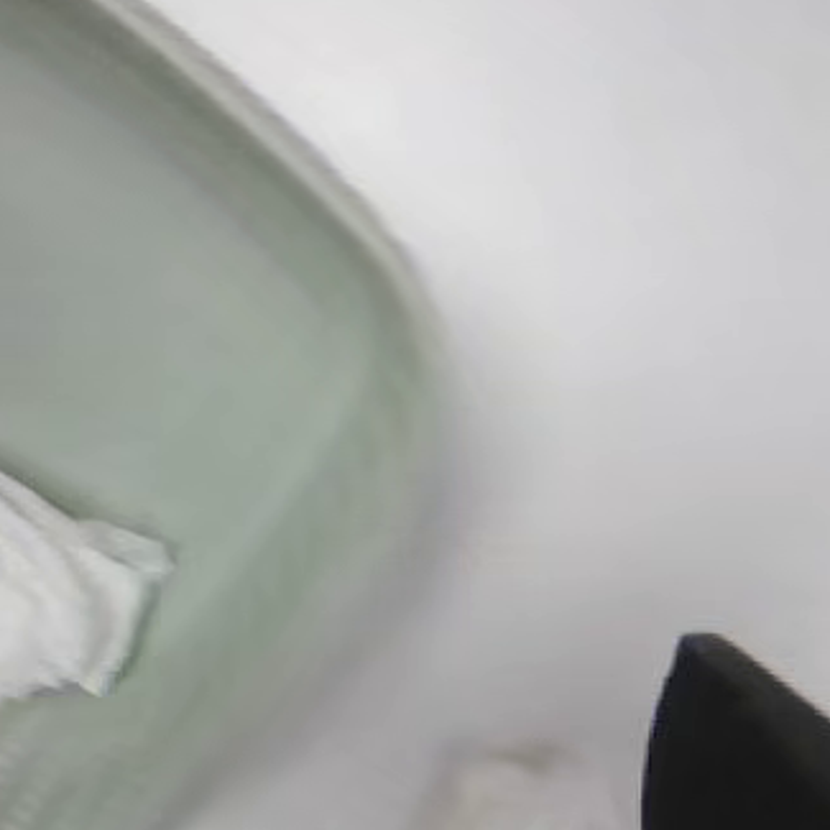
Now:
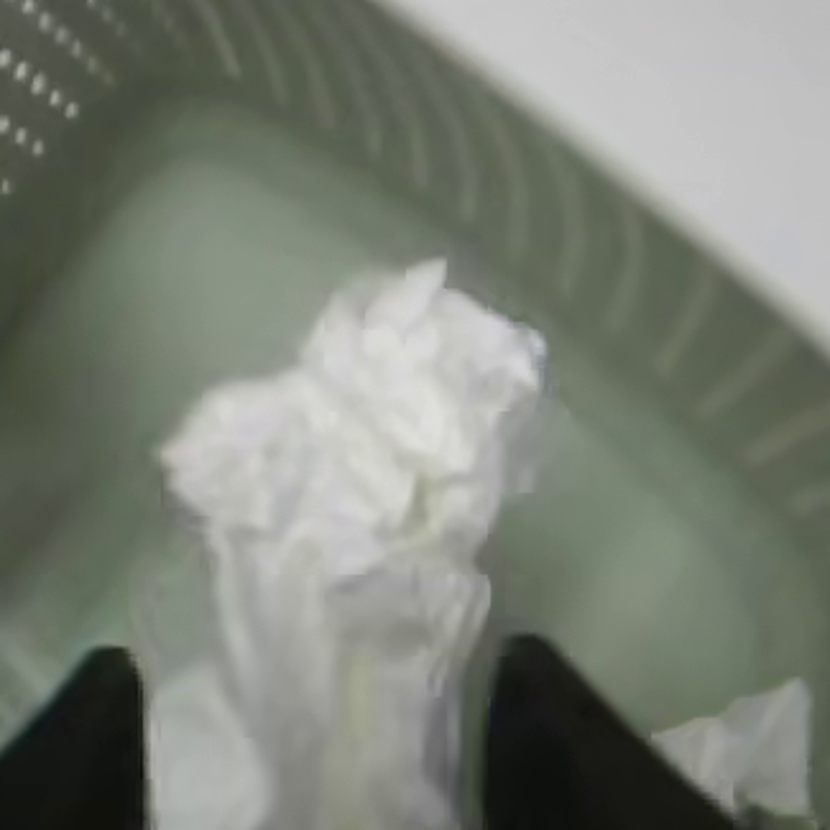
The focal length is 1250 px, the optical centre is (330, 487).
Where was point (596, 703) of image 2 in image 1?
on the gripper
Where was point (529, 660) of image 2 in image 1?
on the gripper
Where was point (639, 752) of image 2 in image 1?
on the gripper
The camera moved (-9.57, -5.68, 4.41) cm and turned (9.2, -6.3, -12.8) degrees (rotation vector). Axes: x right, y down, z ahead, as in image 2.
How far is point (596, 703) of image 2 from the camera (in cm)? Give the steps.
In image 1: it moves with the camera, so can't triangulate
Depth ≈ 10.4 cm
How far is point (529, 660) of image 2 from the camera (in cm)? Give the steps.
In image 1: it moves with the camera, so can't triangulate
Depth ≈ 11.3 cm
